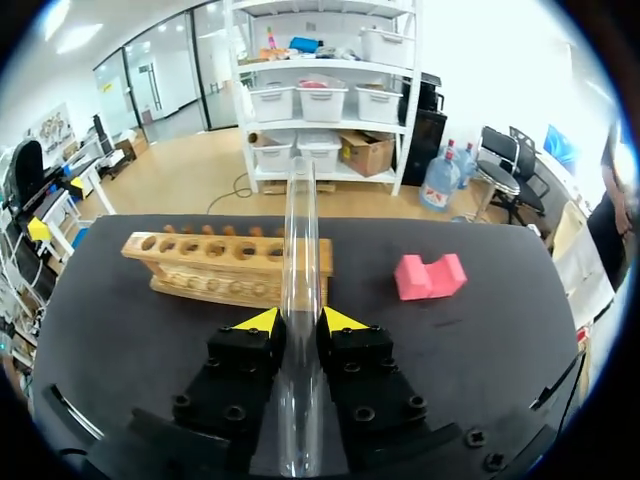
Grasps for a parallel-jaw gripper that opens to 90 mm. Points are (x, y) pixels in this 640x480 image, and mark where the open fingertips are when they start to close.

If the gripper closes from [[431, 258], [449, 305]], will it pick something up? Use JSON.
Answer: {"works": true}

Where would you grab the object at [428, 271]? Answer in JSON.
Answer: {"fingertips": [[421, 259], [435, 307]]}

